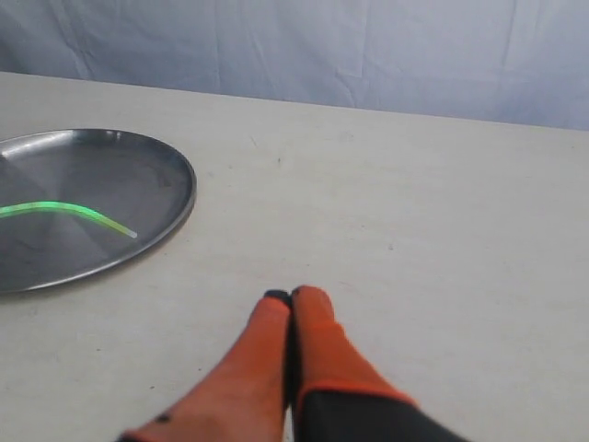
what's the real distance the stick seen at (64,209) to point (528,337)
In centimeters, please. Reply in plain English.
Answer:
They're about 40.6 centimeters apart.
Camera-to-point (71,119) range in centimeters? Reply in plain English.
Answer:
Depth: 59.0 centimeters.
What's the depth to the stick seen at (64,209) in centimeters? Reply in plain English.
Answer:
Somewhere near 42.5 centimeters.
